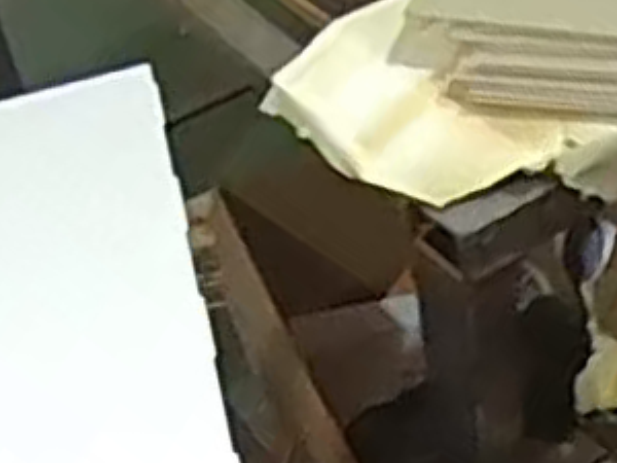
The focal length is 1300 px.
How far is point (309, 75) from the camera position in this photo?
0.76 m

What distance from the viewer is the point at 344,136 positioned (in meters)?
0.74

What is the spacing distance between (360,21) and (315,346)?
3.516 feet

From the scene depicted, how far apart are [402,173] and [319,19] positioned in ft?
0.51

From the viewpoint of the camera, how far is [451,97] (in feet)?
2.29

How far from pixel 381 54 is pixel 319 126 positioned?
54 mm

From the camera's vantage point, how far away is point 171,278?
64.8cm

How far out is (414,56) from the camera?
2.380 ft

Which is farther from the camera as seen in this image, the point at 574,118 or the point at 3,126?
the point at 3,126

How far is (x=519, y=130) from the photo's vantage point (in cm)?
67.2

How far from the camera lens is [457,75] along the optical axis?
698mm

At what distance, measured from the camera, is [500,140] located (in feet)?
2.20

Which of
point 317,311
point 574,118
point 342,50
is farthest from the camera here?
point 317,311

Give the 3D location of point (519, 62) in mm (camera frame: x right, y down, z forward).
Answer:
(111, -88, 679)

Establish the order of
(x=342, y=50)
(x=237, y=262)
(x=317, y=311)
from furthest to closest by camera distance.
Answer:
(x=317, y=311), (x=237, y=262), (x=342, y=50)

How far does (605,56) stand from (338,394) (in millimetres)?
1156

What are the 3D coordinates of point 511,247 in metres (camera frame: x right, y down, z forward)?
(0.107, 0.009, 0.685)

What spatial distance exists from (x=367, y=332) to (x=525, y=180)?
1110 mm

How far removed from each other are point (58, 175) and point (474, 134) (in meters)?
0.26

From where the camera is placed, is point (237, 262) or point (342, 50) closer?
point (342, 50)

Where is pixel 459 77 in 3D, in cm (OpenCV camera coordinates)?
(8.1, -8.3, 69.6)

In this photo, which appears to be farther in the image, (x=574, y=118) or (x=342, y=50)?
(x=342, y=50)

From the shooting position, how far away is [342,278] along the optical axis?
178.0 cm
